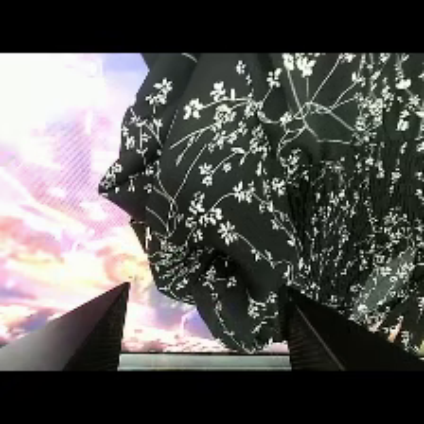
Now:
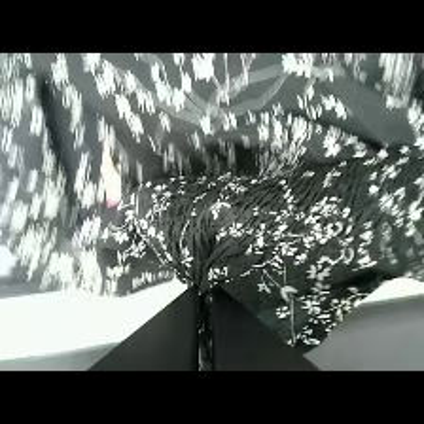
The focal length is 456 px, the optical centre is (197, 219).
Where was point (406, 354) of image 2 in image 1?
out of view
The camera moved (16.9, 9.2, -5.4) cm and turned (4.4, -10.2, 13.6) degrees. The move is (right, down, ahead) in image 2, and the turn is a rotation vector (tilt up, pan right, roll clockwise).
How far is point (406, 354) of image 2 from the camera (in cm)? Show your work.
In image 1: out of view, so can't triangulate
Depth by eye ≈ 43.9 cm
